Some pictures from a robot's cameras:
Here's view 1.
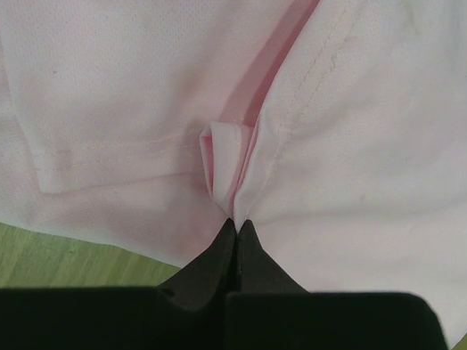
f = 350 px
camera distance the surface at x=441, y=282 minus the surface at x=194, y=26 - 64 millimeters
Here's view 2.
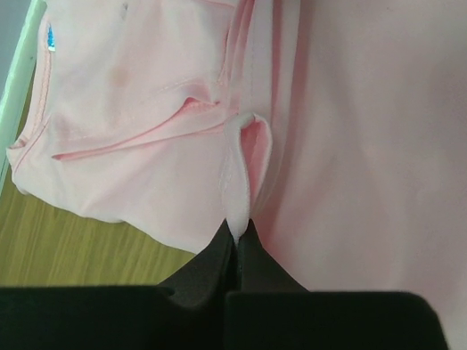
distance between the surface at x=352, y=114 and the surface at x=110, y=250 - 194 millimeters
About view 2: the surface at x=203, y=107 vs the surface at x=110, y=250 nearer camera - The surface at x=203, y=107
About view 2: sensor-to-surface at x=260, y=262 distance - 94 millimeters
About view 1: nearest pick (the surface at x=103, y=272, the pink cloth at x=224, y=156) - The pink cloth at x=224, y=156
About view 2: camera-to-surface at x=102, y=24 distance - 237 millimeters
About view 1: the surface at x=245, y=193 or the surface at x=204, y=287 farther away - The surface at x=245, y=193
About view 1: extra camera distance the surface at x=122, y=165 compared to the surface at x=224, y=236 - 36 millimeters
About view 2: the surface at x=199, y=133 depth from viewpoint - 223 millimeters
